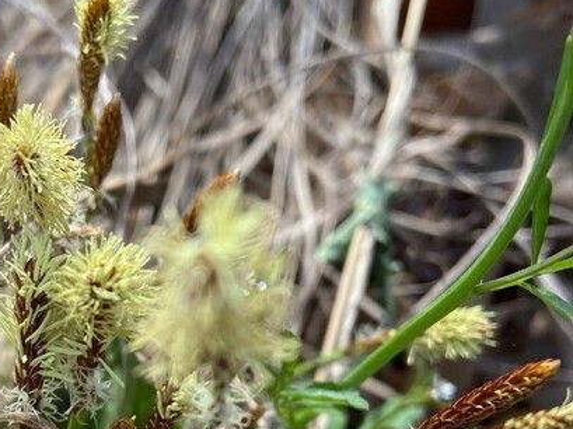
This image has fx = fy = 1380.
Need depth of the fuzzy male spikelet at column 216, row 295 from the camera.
0.098 m
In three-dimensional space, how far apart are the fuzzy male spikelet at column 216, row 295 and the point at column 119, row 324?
0.019 m
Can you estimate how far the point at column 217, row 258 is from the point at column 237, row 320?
0.005 m
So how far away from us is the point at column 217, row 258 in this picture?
0.097 m
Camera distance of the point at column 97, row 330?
0.116 m
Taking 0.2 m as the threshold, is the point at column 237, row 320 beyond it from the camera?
no
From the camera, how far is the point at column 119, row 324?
0.115 m
